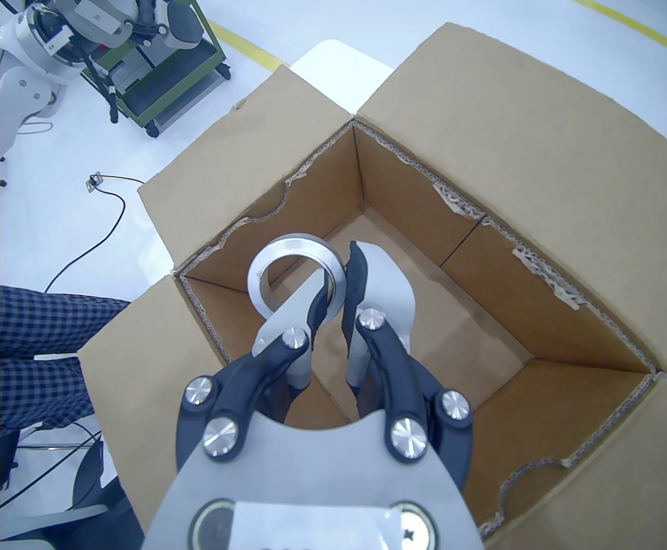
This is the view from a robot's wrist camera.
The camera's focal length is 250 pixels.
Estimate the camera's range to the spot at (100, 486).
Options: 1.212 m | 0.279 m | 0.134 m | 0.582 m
0.582 m
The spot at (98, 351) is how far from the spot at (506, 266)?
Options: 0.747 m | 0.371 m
0.371 m
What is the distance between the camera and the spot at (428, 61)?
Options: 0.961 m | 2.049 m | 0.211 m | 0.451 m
0.211 m
